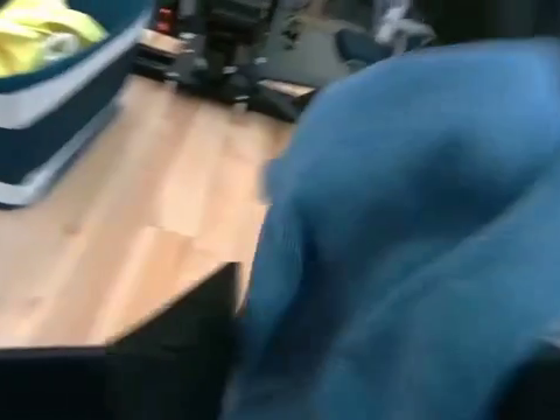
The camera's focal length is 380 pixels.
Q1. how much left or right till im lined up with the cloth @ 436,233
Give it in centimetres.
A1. 2.3 cm right

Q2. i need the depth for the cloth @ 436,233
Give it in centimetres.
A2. 7.8 cm

